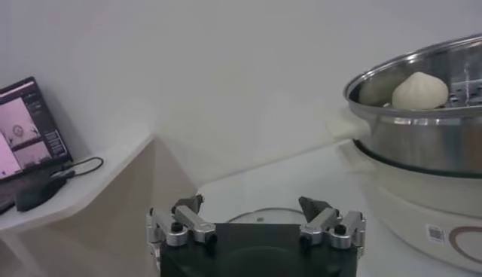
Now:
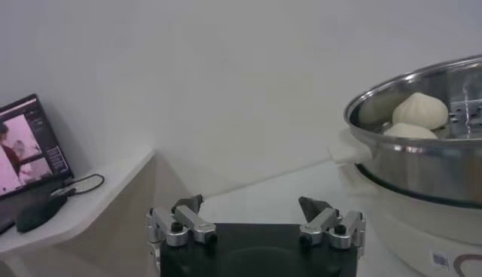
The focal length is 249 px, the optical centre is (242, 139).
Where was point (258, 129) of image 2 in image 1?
[258, 114]
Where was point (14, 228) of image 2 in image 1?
[14, 208]
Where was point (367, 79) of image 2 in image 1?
[368, 63]
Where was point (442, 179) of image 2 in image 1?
[441, 150]
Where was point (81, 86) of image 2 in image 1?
[79, 70]
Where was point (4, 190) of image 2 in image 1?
[4, 174]
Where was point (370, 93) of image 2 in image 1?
[371, 73]
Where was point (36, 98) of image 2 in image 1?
[34, 81]
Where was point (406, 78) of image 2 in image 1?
[407, 58]
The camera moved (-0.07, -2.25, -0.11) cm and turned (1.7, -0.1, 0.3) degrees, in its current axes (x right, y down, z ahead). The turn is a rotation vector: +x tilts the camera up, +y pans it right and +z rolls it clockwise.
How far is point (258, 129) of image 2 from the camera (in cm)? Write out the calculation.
Match in image 1: (258, 114)
Lens distortion: small
Without the rotation = (258, 114) rotated by (-1.7, 0.1, -0.3) degrees = (258, 121)
Shift in y = 121 - 129 = -8 px, too small to triangulate
Estimated depth ≈ 68.8 cm
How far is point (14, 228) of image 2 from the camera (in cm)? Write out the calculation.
Match in image 1: (14, 208)
Lens distortion: small
Without the rotation = (14, 208) rotated by (-1.7, 0.1, -0.3) degrees = (13, 217)
Shift in y = 217 - 228 = -11 px
Pixels from centre = 217 - 139 = 78 px
Depth = (focal length × move down - pixels from centre × move ahead) / shift = (249 × (-2.25) - 78 × (-0.11)) / (-11) = (-560.25 - (-8.58)) / (-11) = -551.67 / (-11) = 50.2 cm
